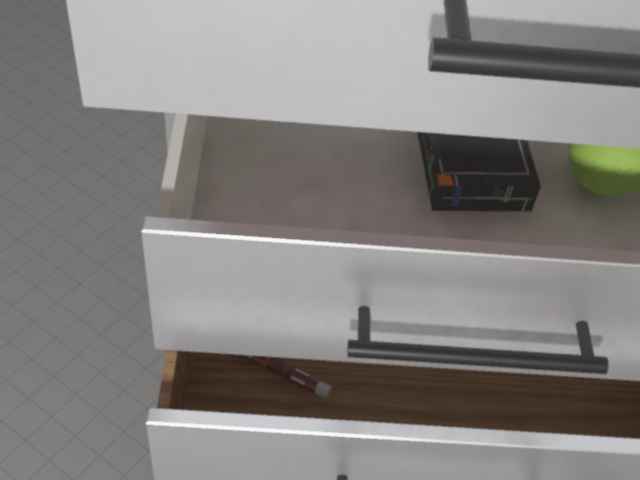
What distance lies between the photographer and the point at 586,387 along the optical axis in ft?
2.57

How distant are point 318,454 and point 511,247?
20.3cm

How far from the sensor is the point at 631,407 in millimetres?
774

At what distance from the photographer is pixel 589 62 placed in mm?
291

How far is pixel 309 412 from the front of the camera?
2.454 feet

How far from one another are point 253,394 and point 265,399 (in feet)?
0.04

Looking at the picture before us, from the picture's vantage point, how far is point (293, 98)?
34.9 cm

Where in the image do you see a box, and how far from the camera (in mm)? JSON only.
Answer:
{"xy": [478, 173], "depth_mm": 701}

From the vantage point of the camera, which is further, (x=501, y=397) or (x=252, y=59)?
(x=501, y=397)

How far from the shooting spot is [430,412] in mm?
756

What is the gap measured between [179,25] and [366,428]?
0.36m

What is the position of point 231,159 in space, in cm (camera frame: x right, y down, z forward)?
(-7.1, -6.5, 73.4)

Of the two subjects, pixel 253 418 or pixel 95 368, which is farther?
pixel 95 368

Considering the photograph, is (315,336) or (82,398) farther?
(82,398)

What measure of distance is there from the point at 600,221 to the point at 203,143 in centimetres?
32.5

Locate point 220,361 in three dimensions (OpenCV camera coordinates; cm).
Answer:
(-8.5, 10.3, 77.3)

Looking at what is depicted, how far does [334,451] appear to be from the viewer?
2.031 feet

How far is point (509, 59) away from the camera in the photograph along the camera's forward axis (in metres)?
0.29
